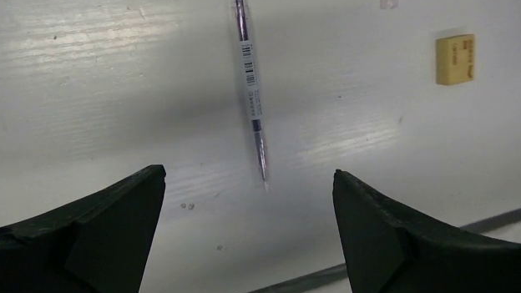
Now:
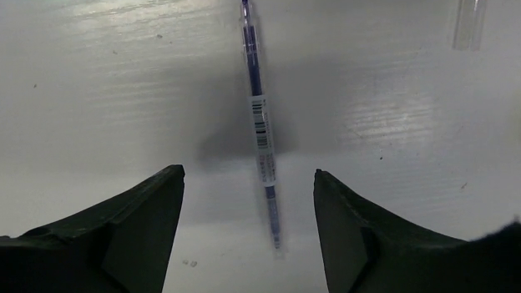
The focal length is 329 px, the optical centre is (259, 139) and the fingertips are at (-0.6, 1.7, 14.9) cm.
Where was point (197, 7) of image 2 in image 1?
out of view
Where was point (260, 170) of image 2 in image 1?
[250, 106]
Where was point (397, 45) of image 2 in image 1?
[342, 6]
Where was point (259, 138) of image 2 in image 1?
[248, 76]
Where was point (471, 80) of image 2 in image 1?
[395, 33]
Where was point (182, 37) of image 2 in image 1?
out of view
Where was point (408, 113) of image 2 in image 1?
[354, 59]
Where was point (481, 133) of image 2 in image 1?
[407, 75]
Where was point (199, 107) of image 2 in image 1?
[198, 54]
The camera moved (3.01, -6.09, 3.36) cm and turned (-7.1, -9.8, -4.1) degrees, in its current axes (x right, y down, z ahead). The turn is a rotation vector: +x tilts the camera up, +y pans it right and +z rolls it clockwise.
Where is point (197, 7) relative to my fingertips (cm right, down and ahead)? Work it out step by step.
In image 1: out of view, so can't triangulate
Depth ~ 14.2 cm
Right of the camera = (x - centre x) * depth / focal length = (197 - 259) * 14.2 / 329 = -2.7 cm
Down from the camera = (y - centre y) * depth / focal length = (7 - 139) * 14.2 / 329 = -5.7 cm
From the fingertips = (right, down, depth) - fingertips = (-2.7, -5.7, 14.2) - (-0.6, 1.7, 14.9) = (-2.1, -7.4, -0.7) cm
Between the fingers? no
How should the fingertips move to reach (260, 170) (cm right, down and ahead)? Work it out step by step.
In image 1: (250, 106)
Lens distortion: small
Corrected for the turn = (250, 106) rotated by (7.1, 9.8, 4.1) degrees = (311, 65)
Parallax in y = 65 - 170 = -105 px
Pixels from centre = 65 - 139 = -74 px
Depth = (focal length * move down - pixels from centre * move ahead) / parallax = (329 * (-6.09) - (-74) * 3.36) / (-105) = (-2003.61 - (-248.64)) / (-105) = -1754.97 / (-105) = 16.7 cm
Right of the camera = (x - centre x) * depth / focal length = (260 - 259) * 16.7 / 329 = 0.1 cm
Down from the camera = (y - centre y) * depth / focal length = (170 - 139) * 16.7 / 329 = 1.6 cm
From the fingertips = (right, down, depth) - fingertips = (0.1, 1.6, 16.7) - (-0.6, 1.7, 14.9) = (0.7, -0.1, 1.8) cm
Between the fingers? maybe
